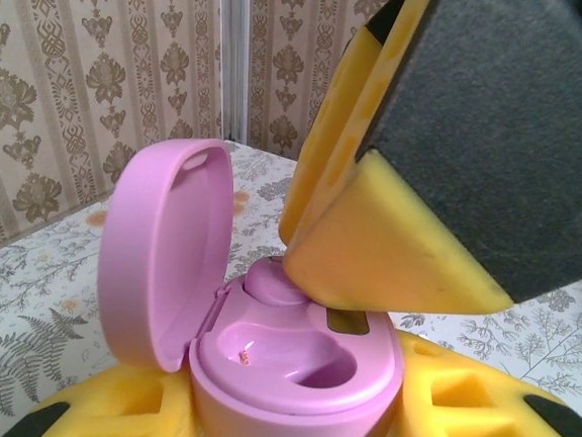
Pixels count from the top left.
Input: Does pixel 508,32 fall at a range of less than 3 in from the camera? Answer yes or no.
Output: yes
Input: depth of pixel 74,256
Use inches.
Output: 18.8 in
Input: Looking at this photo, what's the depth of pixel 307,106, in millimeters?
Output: 766 mm
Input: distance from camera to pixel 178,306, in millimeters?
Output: 79 mm
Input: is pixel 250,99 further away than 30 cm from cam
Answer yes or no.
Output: yes
